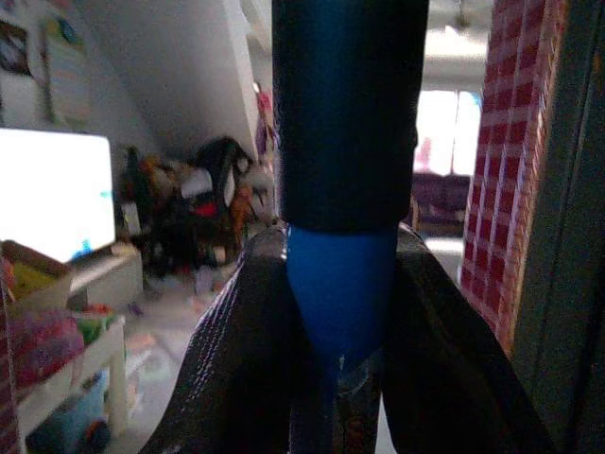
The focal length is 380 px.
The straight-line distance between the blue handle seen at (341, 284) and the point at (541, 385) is 650 millimeters.
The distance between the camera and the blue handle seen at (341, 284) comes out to 62 millimeters.
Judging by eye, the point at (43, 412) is 953 millimeters from the camera.
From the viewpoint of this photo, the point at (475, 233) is 689 millimeters away.
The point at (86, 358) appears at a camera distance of 1096 millimeters.
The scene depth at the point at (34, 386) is 934 millimeters.
